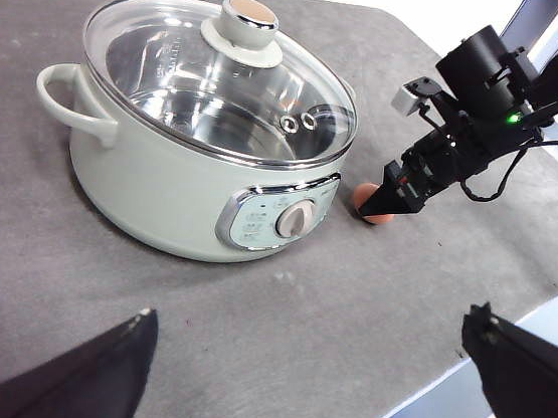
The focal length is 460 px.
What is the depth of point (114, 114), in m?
0.33
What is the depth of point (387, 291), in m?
0.50
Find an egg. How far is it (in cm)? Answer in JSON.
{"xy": [366, 194], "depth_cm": 55.0}
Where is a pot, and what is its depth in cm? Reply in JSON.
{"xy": [166, 190], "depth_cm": 34.5}
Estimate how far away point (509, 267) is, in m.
0.62
